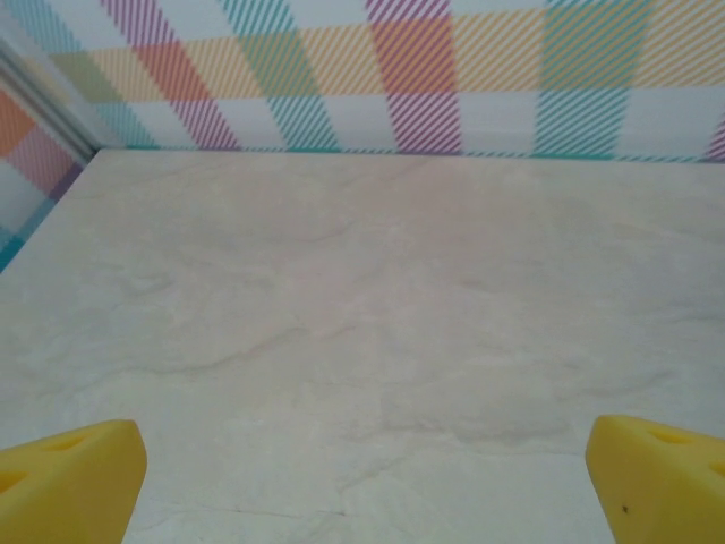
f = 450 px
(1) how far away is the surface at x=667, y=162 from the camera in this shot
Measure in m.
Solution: 0.478 m
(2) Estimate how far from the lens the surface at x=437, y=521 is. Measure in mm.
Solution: 350 mm
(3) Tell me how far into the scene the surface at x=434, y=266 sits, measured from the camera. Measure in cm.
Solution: 48.2 cm
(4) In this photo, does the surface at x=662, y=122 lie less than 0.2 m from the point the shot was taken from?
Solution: nope
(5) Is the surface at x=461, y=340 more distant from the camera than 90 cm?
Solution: nope
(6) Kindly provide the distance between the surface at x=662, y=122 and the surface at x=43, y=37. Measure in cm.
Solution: 81.0 cm
